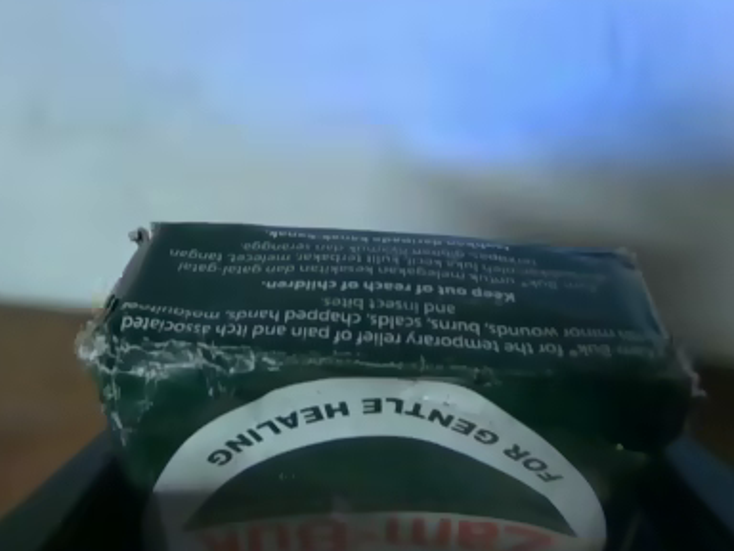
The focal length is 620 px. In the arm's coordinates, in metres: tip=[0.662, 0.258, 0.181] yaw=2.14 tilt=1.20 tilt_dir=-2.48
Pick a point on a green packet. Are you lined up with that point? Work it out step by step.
Green packet: at (398, 398)
Where the gripper would land, going straight down: (360, 448)
Gap right in the picture ~ 0.012 m
Gap up in the picture ~ -0.010 m (measured parallel to the ground, though from here the point appears above the landing spot)
Picture right, in the arm's axes = (cos(yaw), sin(yaw)) = (cos(2.14), sin(2.14)) = (-0.539, 0.842)
Picture up, in the arm's axes = (-sin(yaw), cos(yaw)) = (-0.842, -0.539)
Move = gap right * picture right + gap up * picture up = 0.012 * (-0.539, 0.842) + (-0.010) * (-0.842, -0.539) = (0.002, 0.015) m
Target = tip + move = (0.662, 0.258) + (0.002, 0.015) = (0.664, 0.273) m
Length of the move = sqrt(0.002**2 + 0.015**2) = 0.015 m
Lined up (within 0.02 m)? 0.015 < 0.02, so yes
